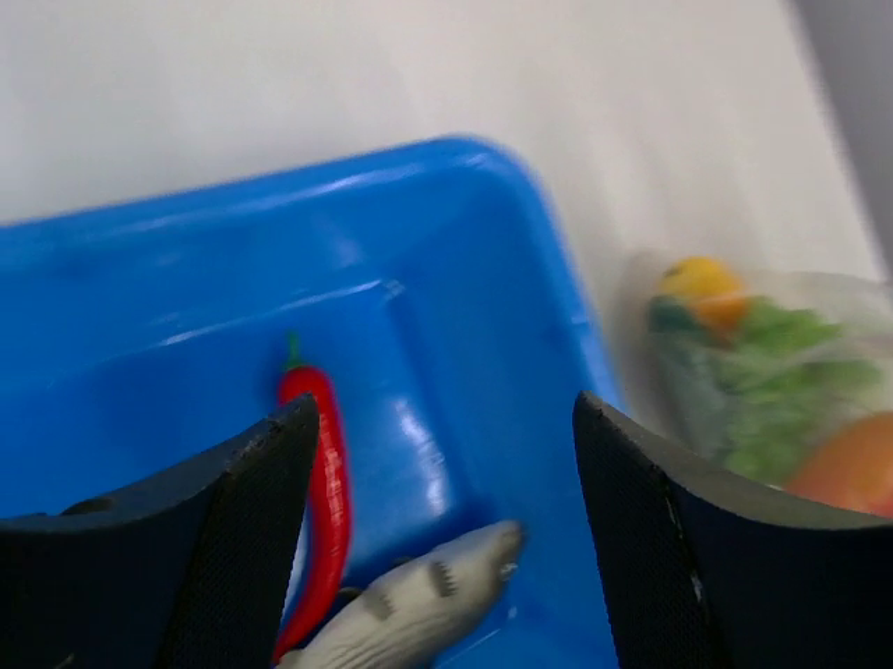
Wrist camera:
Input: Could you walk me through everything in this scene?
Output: A dark gripper reaches over a blue bin that holds a red chili pepper and a greyish, fish-like object with dark stripes. The bin sits on a pale surface. To its right is a blurry clear container or bag with green, leafy-looking things and orange and reddish items in it.
Input: If the gripper were to line up with the grey fish seen at (419, 606), would it shift left or right?
Output: Left.
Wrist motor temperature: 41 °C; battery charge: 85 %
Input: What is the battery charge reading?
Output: 85 %
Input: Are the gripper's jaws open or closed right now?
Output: They are open.
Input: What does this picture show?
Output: A gripper's two dark fingers hover over a blue bin with a red chili and a striped, greyish fish-like item inside, next to some blurry colourful produce-like items.
